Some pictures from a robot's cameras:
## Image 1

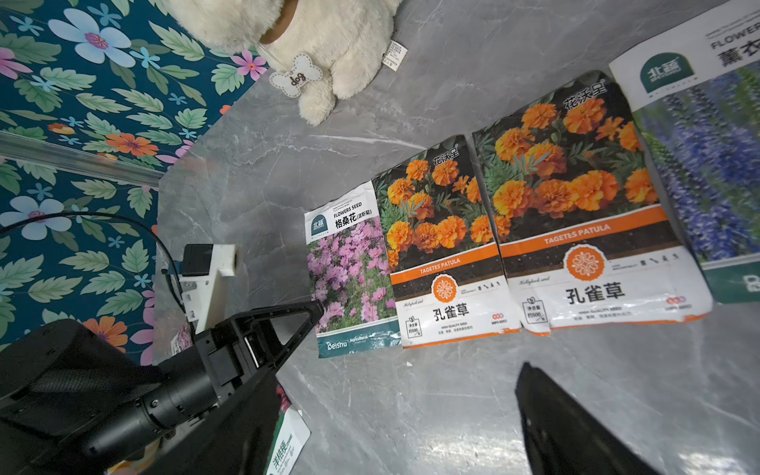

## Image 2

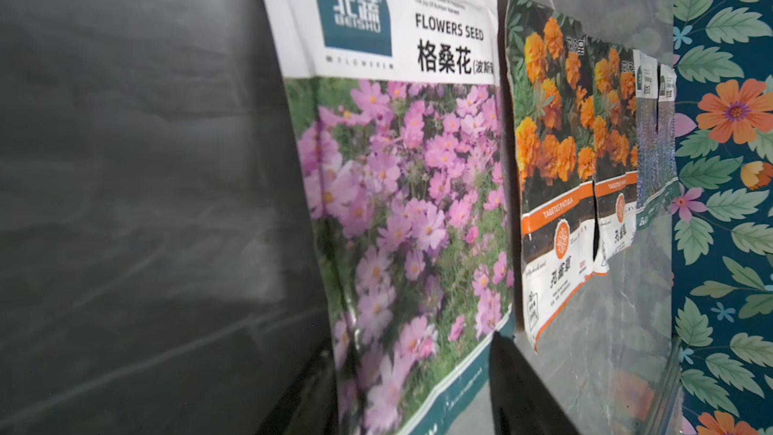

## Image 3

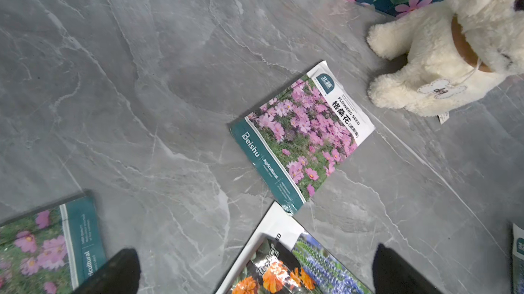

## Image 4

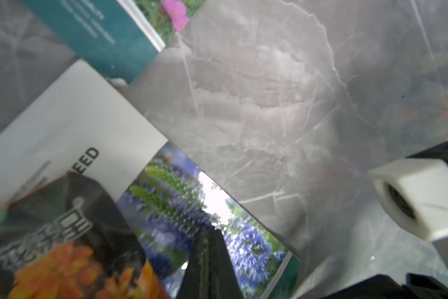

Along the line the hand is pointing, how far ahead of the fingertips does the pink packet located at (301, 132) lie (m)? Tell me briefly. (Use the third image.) 0.202 m ahead.
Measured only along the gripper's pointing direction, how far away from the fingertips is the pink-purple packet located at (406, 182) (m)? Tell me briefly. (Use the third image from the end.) 0.035 m along the approach axis.
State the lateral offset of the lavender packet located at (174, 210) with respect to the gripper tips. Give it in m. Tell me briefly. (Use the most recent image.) About 0.017 m to the left, I think.
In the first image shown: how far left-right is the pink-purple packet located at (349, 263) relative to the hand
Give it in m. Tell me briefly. Looks like 0.050 m to the left.
